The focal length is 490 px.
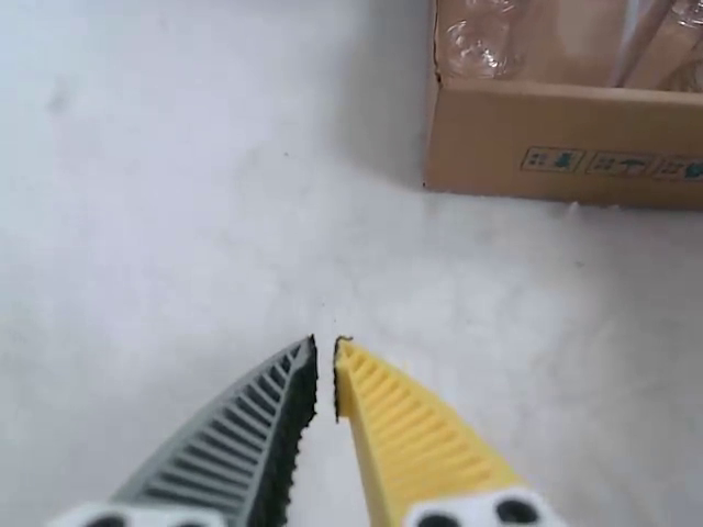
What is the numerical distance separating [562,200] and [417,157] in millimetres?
62

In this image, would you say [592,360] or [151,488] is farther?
[592,360]

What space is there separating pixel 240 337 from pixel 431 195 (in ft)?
0.31

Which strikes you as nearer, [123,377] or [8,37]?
[123,377]

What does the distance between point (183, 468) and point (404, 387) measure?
1.93 inches

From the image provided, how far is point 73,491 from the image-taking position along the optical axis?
15.5 cm

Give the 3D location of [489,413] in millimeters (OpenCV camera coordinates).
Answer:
(44, 48, 160)

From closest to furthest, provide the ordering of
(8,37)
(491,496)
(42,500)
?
(491,496), (42,500), (8,37)

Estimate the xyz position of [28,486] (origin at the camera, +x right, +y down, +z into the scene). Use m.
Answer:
(-0.103, 0.070, 0.156)

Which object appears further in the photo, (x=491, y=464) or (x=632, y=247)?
(x=632, y=247)

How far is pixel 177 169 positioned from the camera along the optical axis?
0.22 meters

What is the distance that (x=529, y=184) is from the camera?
18.4 cm

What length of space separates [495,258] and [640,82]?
4.43 inches

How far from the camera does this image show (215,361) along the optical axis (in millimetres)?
174

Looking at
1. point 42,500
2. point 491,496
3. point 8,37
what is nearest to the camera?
point 491,496

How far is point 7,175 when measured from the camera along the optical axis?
222 mm

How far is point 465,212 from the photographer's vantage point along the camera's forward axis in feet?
0.65

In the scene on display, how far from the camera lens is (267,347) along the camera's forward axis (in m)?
0.18

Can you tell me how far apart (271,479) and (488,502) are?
0.04 meters

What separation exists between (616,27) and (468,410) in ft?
0.65

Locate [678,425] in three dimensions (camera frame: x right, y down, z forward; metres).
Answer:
(0.102, 0.050, 0.156)

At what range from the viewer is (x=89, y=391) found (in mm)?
172

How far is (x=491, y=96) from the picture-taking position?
15.3cm
